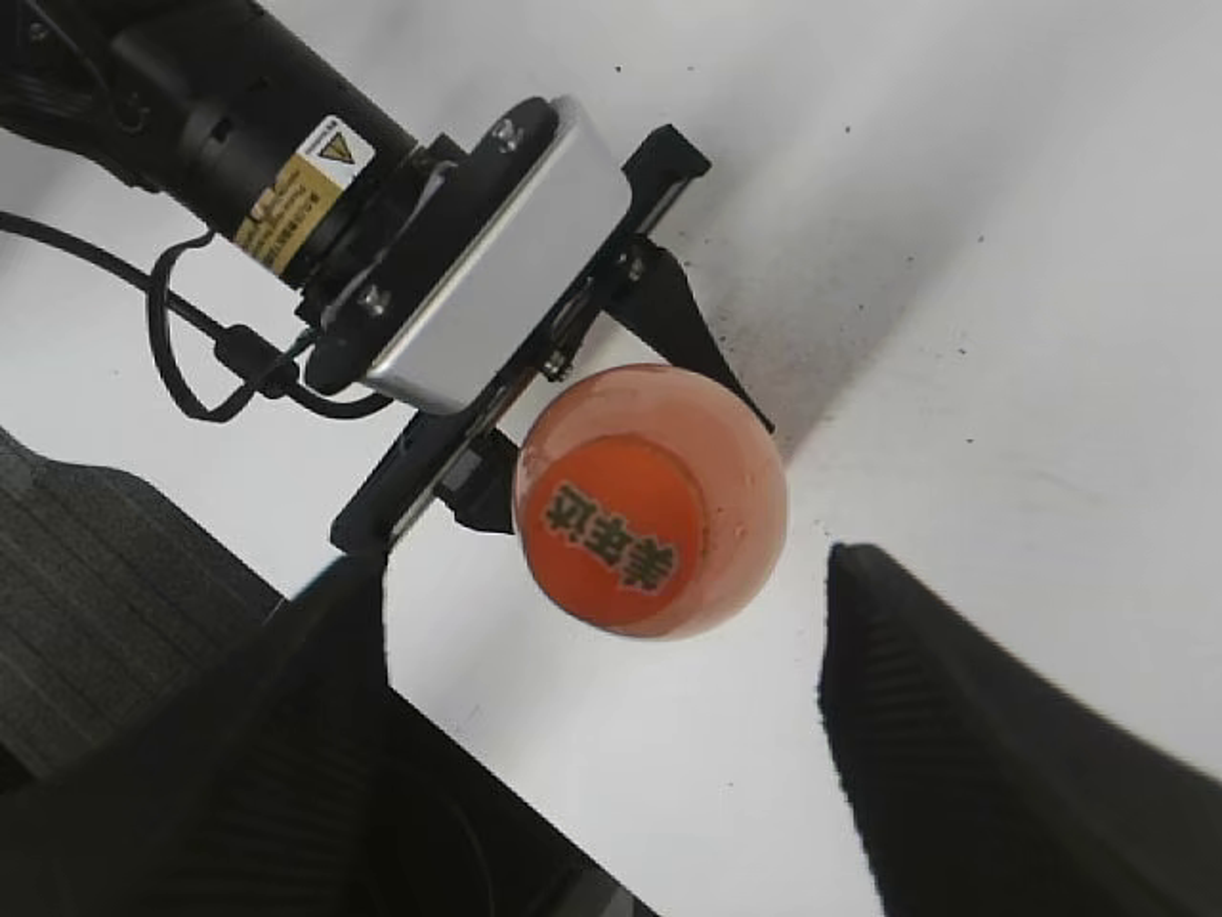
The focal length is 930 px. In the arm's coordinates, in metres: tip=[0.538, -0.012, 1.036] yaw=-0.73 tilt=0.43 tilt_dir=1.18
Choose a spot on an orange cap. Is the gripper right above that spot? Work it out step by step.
Orange cap: pixel (613, 516)
Spot straight below the gripper: (626, 587)
Error right in the picture ≈ -0.002 m
Error up in the picture ≈ 0.011 m
Picture right, in the arm's axes = (cos(yaw), sin(yaw)) = (cos(-0.73), sin(-0.73)) = (0.745, -0.667)
Picture up, in the arm's axes = (-sin(yaw), cos(yaw)) = (0.667, 0.745)
Move = error right × picture right + error up × picture up = -0.002 × (0.745, -0.667) + 0.011 × (0.667, 0.745) = (0.006, 0.010) m
New position = tip + move = (0.538, -0.012) + (0.006, 0.010) = (0.544, -0.002) m
Distance to move = √(0.006² + 0.010²) = 0.012 m
Lined up (within 0.02 m)? 0.012 < 0.02, so yes
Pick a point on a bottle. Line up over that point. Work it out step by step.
Bottle: pixel (652, 507)
Spot straight below the gripper: (626, 587)
Error right in the picture ≈ 0.005 m
Error up in the picture ≈ 0.012 m
Picture right, in the arm's axes = (cos(yaw), sin(yaw)) = (cos(-0.73), sin(-0.73)) = (0.745, -0.667)
Picture up, in the arm's axes = (-sin(yaw), cos(yaw)) = (0.667, 0.745)
Move = error right × picture right + error up × picture up = 0.005 × (0.745, -0.667) + 0.012 × (0.667, 0.745) = (0.012, 0.006) m
New position = tip + move = (0.538, -0.012) + (0.012, 0.006) = (0.550, -0.006) m
Distance to move = √(0.012² + 0.006²) = 0.013 m
Lined up already (within 0.02 m)? 0.013 < 0.02, so yes
